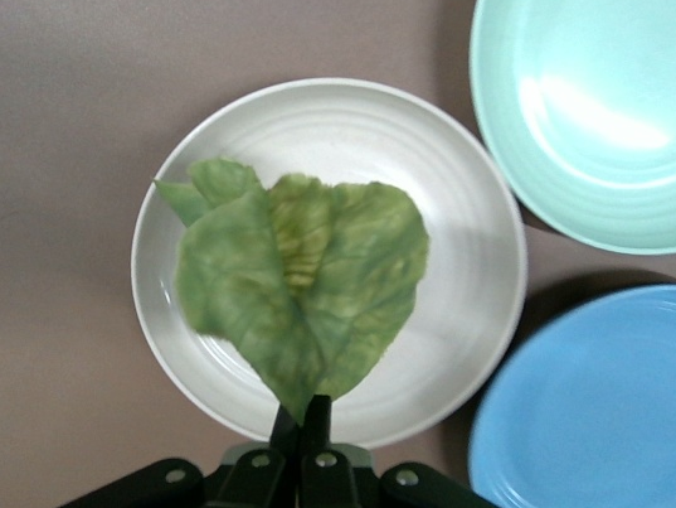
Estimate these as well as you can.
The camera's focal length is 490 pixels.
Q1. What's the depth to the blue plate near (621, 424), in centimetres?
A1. approx. 29.8cm

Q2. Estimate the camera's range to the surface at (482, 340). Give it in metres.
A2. approx. 0.261m

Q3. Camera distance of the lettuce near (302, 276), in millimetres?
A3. approx. 150mm

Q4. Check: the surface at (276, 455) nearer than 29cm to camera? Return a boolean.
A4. true

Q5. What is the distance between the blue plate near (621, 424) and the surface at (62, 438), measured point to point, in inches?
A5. approx. 13.5in

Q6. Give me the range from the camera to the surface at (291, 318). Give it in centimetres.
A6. approx. 14.7cm

